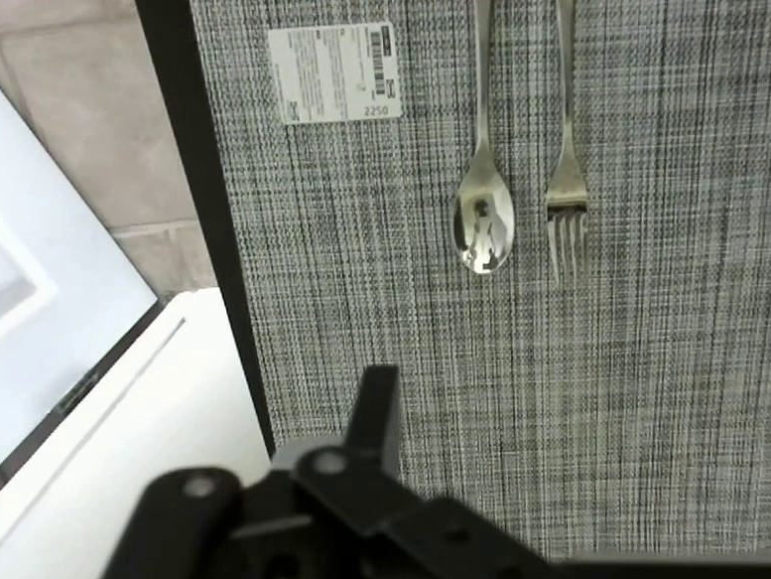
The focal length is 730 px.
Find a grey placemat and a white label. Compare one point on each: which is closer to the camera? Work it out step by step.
Grey placemat: at (599, 392), depth ≈ 43.5 cm
White label: at (334, 63), depth ≈ 35.6 cm
Comparison: 35.6 < 43.5
Closer to the camera: white label
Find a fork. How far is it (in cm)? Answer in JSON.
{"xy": [569, 189], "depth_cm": 37.9}
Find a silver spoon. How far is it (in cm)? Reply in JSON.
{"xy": [484, 204], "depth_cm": 38.4}
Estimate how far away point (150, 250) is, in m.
1.232
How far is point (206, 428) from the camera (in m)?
0.921
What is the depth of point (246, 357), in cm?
42.9
